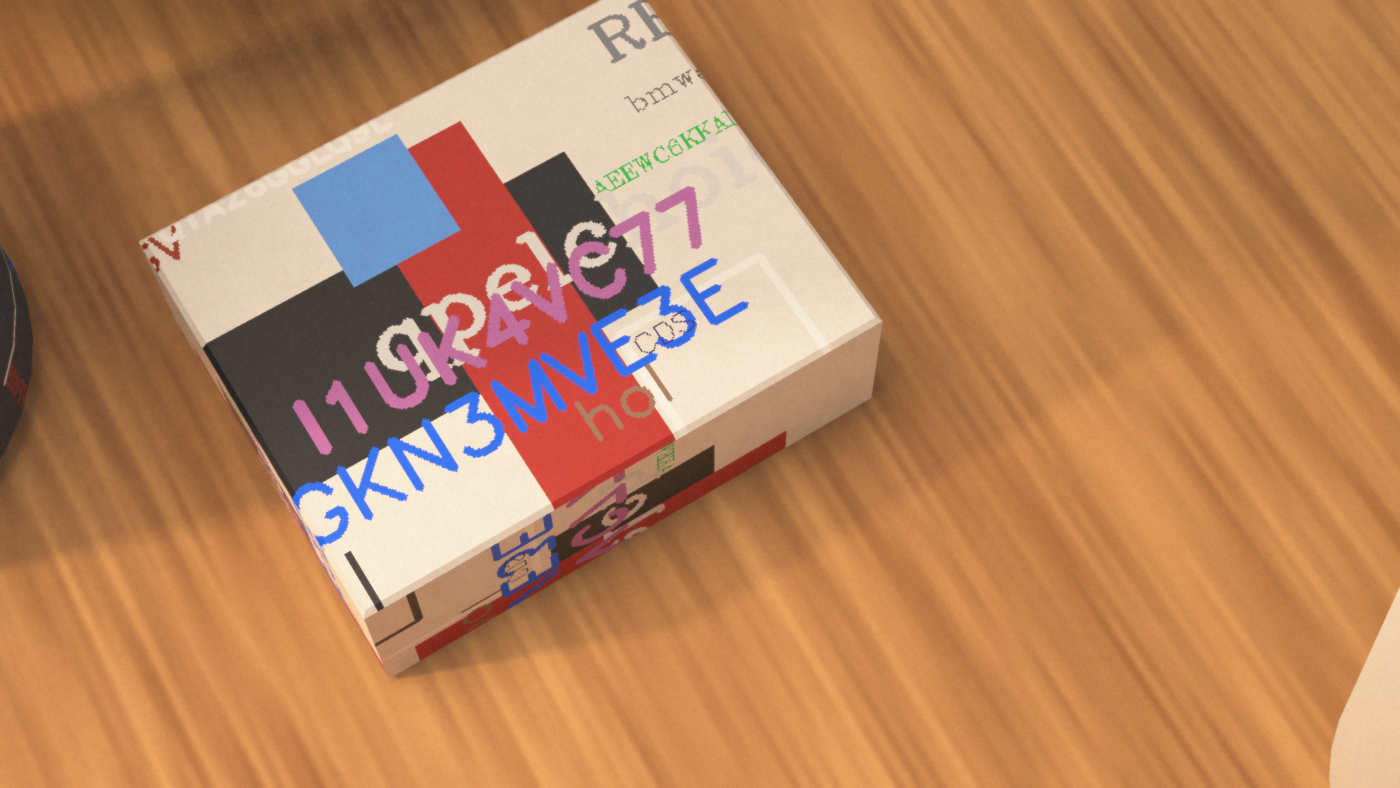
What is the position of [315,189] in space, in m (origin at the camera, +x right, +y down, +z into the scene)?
(-0.056, -0.030, 0.340)

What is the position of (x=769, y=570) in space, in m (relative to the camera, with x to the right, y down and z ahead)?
(0.010, 0.026, 0.345)

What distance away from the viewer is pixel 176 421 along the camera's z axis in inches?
14.01

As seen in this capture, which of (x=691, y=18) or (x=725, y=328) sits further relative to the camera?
(x=691, y=18)

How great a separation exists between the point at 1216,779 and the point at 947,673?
0.041 meters

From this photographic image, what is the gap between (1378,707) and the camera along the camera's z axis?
0.959 feet

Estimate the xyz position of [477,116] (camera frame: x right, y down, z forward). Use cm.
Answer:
(-3.3, -4.1, 34.5)

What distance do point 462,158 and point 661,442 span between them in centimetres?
5.4

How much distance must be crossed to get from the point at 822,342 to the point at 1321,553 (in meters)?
0.083

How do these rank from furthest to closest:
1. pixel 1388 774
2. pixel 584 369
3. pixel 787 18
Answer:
pixel 787 18
pixel 584 369
pixel 1388 774

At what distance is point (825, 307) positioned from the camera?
0.332 meters

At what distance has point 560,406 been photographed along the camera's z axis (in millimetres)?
326

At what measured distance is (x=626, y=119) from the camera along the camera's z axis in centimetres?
34.5

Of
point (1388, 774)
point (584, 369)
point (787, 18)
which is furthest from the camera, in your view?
point (787, 18)

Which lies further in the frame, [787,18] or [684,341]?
[787,18]

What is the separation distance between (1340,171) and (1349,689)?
0.087m

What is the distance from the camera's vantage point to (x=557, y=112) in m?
0.346

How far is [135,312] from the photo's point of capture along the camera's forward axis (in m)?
0.364

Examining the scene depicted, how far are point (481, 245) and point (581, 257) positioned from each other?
0.015m

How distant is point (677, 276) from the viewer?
1.096 ft

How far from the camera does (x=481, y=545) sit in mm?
317

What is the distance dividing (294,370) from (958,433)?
3.95 inches

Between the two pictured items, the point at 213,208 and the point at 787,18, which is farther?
the point at 787,18
